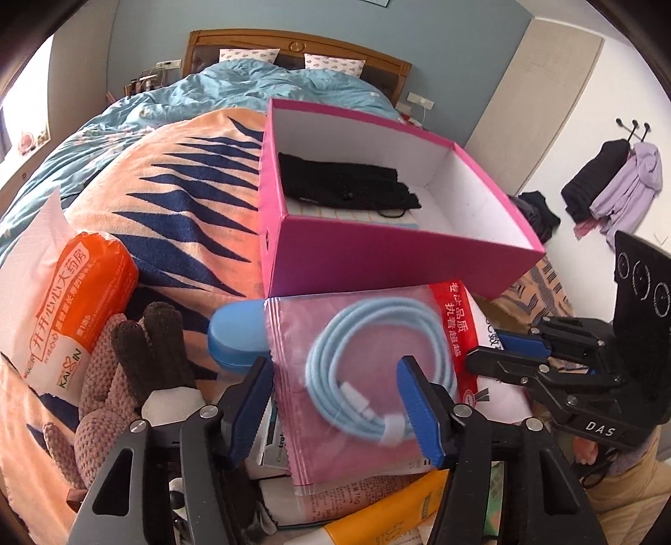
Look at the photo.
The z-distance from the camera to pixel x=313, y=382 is 0.114 m.
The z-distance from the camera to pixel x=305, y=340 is 0.125 m.
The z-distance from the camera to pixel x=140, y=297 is 0.175 m.
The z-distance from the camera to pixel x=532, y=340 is 0.126 m.
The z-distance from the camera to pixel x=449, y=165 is 0.353 m.
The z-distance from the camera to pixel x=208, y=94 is 0.905 m.
